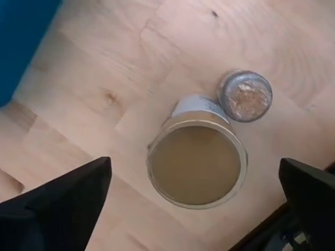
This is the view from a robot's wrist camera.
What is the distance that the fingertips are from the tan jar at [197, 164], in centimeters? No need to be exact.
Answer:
3
